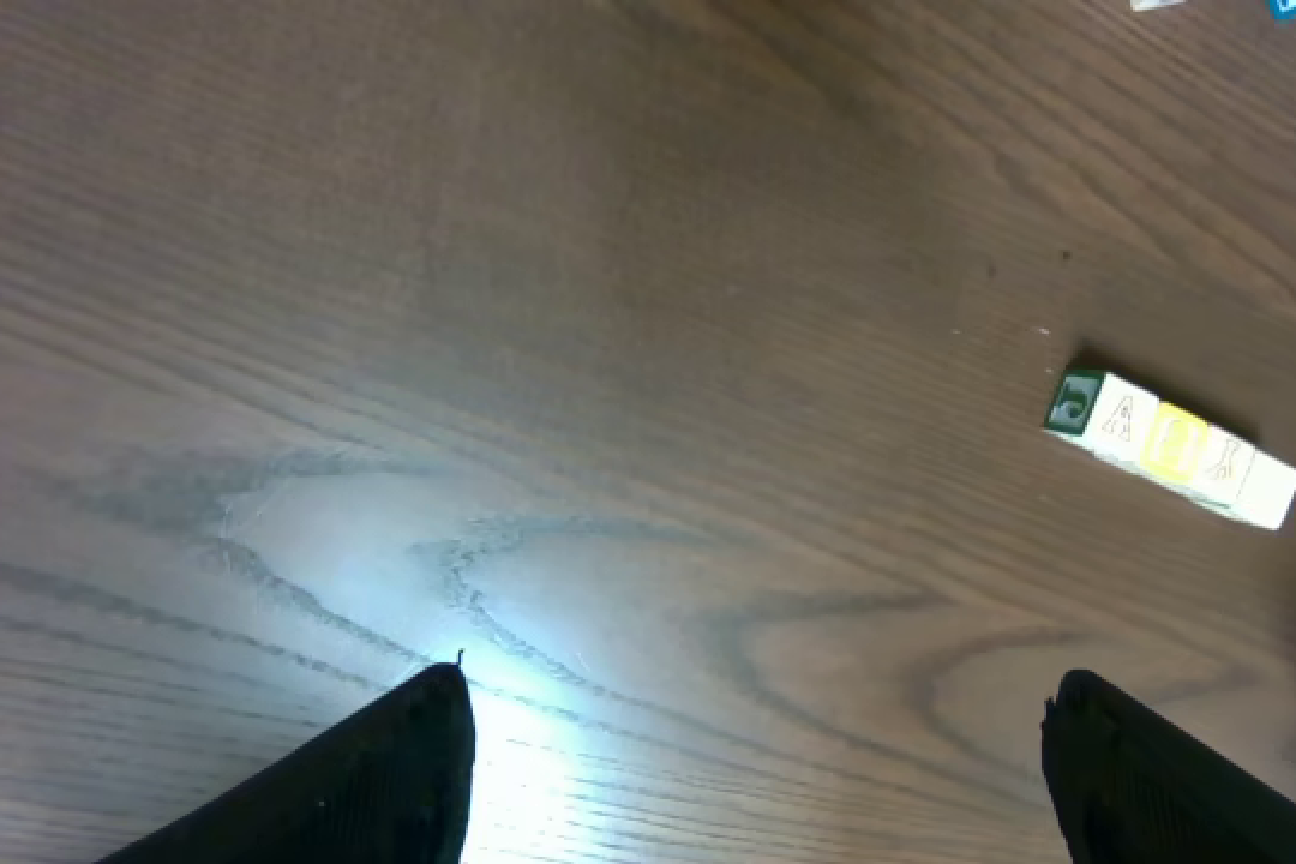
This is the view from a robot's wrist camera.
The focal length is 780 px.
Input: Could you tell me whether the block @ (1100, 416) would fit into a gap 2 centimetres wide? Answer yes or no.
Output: No.
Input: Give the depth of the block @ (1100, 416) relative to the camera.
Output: Around 32.7 centimetres.
